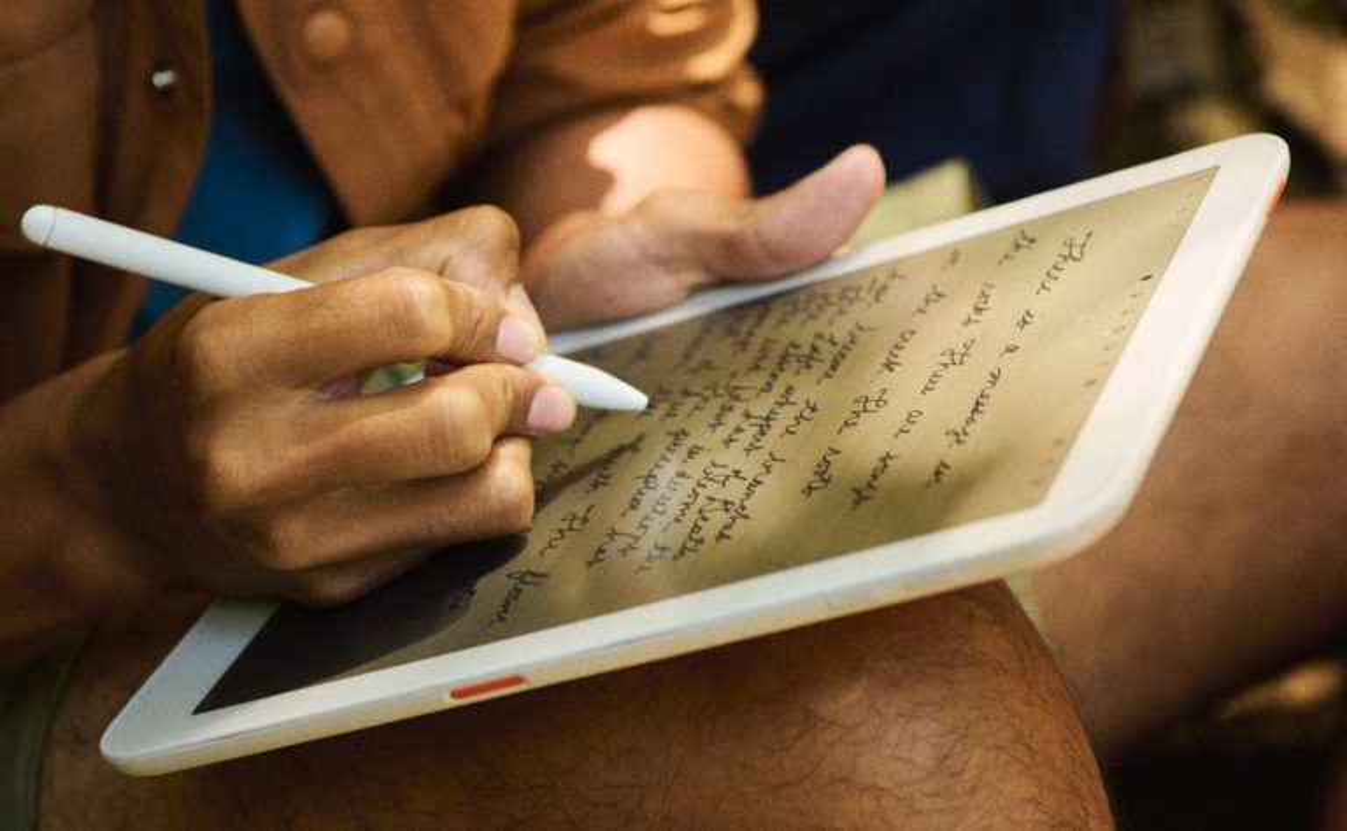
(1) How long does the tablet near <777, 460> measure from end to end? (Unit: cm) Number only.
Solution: 29
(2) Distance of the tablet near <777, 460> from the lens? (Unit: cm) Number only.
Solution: 50
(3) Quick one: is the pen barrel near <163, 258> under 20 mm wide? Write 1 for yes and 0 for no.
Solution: 1
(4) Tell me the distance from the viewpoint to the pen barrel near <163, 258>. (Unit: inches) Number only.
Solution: 20
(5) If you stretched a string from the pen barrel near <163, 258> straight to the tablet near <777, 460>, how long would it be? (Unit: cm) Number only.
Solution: 15
